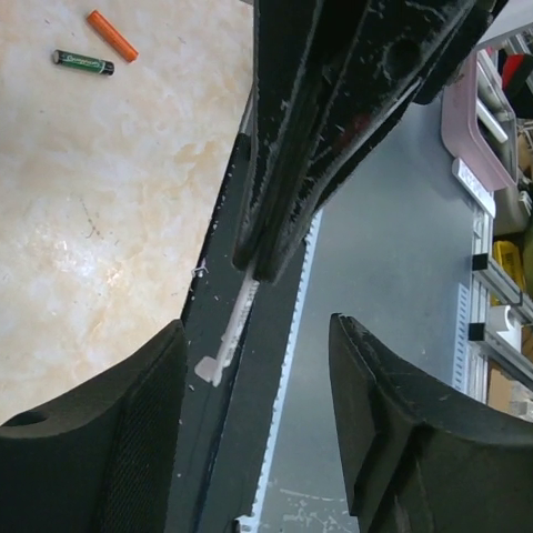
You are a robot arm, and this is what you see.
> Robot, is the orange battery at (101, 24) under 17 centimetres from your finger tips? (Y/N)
N
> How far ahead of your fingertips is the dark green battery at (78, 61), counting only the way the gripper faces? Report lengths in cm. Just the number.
25.3
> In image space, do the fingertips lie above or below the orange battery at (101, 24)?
below
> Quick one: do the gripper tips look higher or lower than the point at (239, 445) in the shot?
higher
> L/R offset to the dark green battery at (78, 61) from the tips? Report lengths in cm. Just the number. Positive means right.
-13.5
